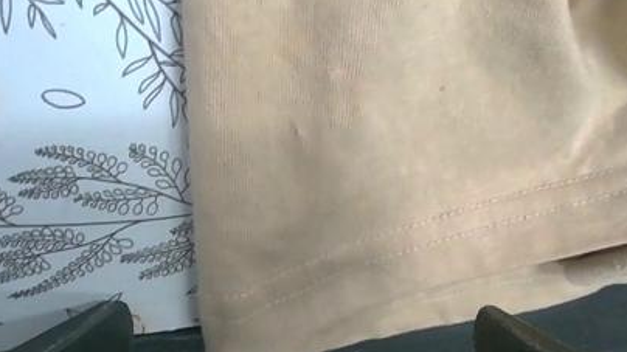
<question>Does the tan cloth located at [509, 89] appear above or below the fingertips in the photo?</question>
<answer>above</answer>
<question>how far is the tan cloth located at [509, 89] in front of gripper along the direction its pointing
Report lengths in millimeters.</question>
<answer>49 mm</answer>
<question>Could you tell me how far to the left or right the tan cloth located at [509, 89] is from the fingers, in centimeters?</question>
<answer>right: 5.4 cm</answer>
